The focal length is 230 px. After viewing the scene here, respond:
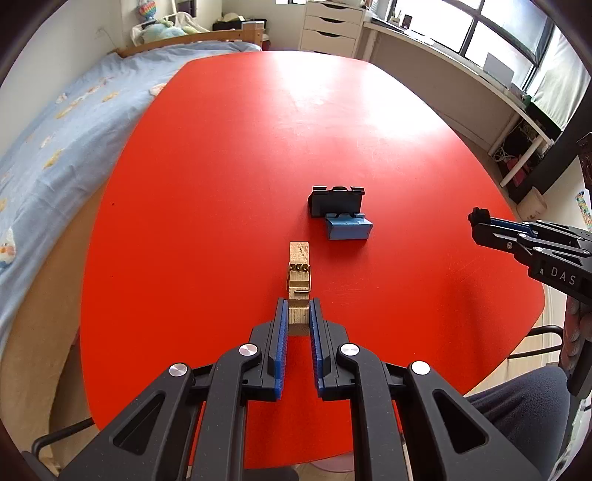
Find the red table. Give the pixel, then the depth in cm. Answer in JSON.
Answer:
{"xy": [221, 184], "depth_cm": 18.1}

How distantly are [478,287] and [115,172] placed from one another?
388 millimetres

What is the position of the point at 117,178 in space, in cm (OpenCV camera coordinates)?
(-19.0, -7.5, 17.4)

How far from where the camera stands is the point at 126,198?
0.538 ft

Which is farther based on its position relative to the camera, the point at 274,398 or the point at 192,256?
the point at 192,256

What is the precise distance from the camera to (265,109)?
9.85 inches

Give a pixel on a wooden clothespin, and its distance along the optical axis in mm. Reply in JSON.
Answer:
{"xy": [299, 273], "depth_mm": 130}

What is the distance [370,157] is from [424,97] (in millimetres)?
1897

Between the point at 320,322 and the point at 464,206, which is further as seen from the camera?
the point at 464,206

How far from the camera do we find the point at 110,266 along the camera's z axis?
0.133 meters

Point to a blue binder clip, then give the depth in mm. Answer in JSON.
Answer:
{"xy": [349, 228], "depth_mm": 159}

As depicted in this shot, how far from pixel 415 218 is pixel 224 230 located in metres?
0.165

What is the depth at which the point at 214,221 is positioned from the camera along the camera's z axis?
16.3cm

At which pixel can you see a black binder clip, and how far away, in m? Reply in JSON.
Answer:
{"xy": [336, 199], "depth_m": 0.164}

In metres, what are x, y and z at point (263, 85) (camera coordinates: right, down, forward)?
(-0.056, -0.266, 0.293)

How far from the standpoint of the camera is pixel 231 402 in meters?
0.054

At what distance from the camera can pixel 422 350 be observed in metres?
0.133

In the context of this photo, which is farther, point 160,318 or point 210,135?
point 210,135

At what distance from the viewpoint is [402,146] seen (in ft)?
0.811

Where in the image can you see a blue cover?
(55, 147)

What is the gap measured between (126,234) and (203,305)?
9.6cm

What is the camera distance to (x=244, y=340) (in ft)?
0.415

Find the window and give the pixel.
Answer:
(494, 50)
